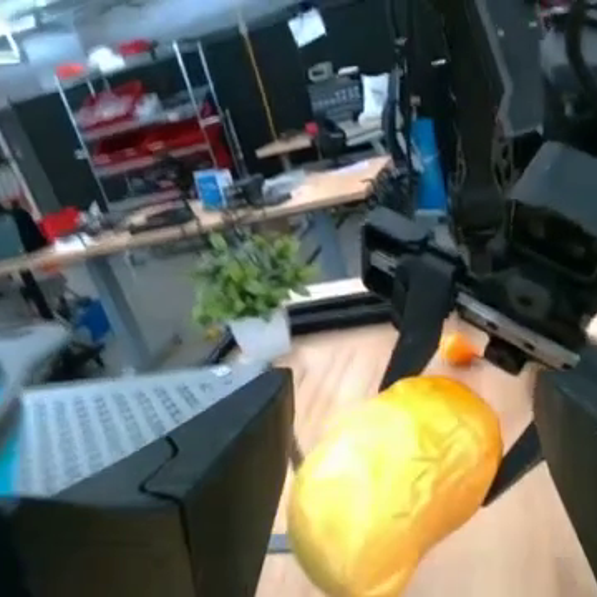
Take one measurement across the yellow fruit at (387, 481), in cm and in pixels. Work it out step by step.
True span ≈ 5.3 cm
Edge pixels: (332, 430), (445, 535)
Span in the image = √((445 - 332)² + (535 - 430)²) = 154 px
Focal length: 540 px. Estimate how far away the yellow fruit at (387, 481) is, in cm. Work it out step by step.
Distance = focal length · true span / span in the image = 540 · 5.3 / 154 = 18.6 cm
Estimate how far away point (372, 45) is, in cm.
458.0
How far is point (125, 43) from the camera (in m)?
4.662
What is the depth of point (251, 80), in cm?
473.1
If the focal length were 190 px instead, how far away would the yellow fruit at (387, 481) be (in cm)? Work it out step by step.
Distance = focal length · true span / span in the image = 190 · 5.3 / 154 = 6.5 cm
